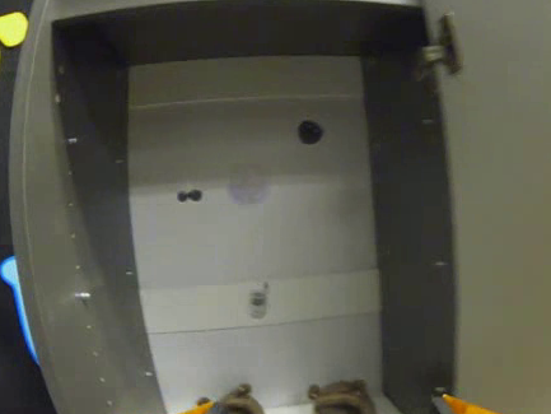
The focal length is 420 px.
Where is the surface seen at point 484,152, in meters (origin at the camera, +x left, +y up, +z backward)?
(-0.156, 0.050, -0.285)

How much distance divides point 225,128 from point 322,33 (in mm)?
198

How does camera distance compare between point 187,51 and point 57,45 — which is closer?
point 57,45

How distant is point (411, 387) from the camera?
1.482 ft

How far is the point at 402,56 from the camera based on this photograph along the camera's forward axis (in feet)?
1.395

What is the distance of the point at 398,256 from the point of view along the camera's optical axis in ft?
1.594

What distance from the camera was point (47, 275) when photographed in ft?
0.965

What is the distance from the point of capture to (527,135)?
0.233 metres

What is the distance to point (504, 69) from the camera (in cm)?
24.7

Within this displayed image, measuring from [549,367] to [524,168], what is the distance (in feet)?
0.503

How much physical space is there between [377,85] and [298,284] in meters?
0.328

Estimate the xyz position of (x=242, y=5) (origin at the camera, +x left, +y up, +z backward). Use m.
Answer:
(0.037, 0.217, -0.351)

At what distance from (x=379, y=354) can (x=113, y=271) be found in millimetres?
402

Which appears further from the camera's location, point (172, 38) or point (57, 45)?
point (172, 38)

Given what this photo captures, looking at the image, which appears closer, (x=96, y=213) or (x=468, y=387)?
(x=468, y=387)

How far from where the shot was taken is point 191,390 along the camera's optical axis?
543 mm

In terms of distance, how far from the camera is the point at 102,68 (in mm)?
439

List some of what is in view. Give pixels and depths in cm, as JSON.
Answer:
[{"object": "shoe cabinet", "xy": [76, 266], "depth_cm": 35.3}]
